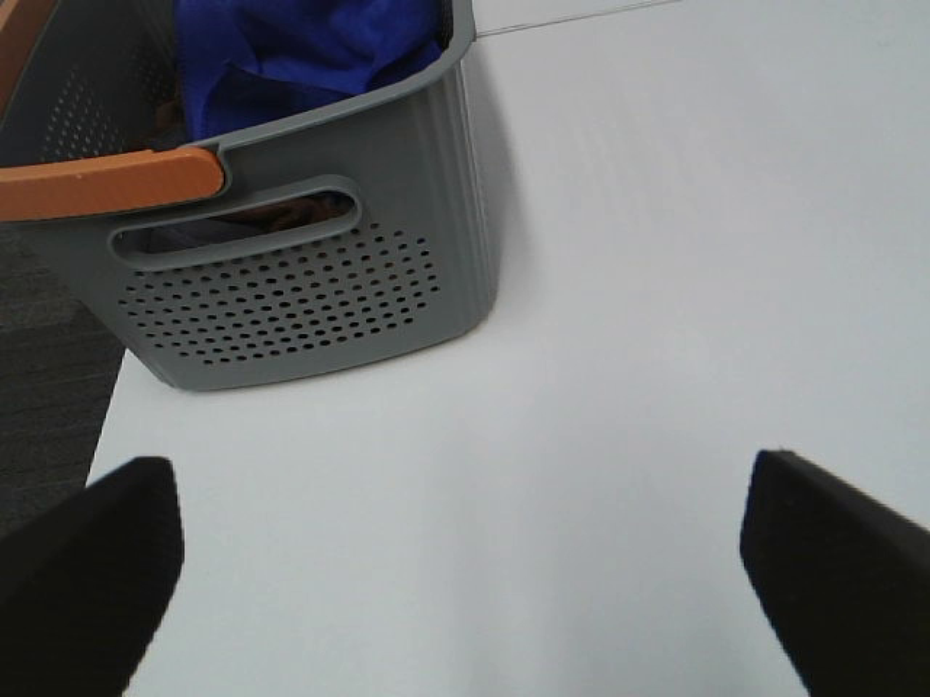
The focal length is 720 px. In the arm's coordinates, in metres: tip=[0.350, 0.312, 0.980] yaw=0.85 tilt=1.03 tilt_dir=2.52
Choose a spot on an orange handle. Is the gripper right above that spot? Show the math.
Orange handle: pixel (109, 180)
Where the gripper would land: below the image
Gap right in the image: about -0.162 m
Gap up in the image: about 0.185 m
Image right, in the arm's axes = (cos(yaw), sin(yaw)) = (cos(0.85), sin(0.85)) = (0.660, 0.751)
Image up, in the arm's axes = (-sin(yaw), cos(yaw)) = (-0.751, 0.660)
Move = gap right * image right + gap up * image up = -0.162 * (0.660, 0.751) + 0.185 * (-0.751, 0.660) = (-0.246, 0.000) m
New position = tip + move = (0.350, 0.312) + (-0.246, 0.000) = (0.104, 0.312) m
Distance to move = sqrt((-0.246)^2 + 0.000^2) = 0.246 m
Lined up (within 0.02 m)? 0.246 >= 0.02, so no
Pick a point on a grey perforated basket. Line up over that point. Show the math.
Grey perforated basket: pixel (292, 283)
Where the gripper would land: below the image
Gap right in the image: about -0.115 m
Gap up in the image: about 0.200 m
Image right, in the arm's axes = (cos(yaw), sin(yaw)) = (cos(0.85), sin(0.85)) = (0.660, 0.751)
Image up, in the arm's axes = (-sin(yaw), cos(yaw)) = (-0.751, 0.660)
Move = gap right * image right + gap up * image up = -0.115 * (0.660, 0.751) + 0.200 * (-0.751, 0.660) = (-0.226, 0.046) m
New position = tip + move = (0.350, 0.312) + (-0.226, 0.046) = (0.124, 0.358) m
Distance to move = sqrt((-0.226)^2 + 0.046^2) = 0.231 m
Lined up before moving (within 0.02 m)? 0.231 >= 0.02, so no
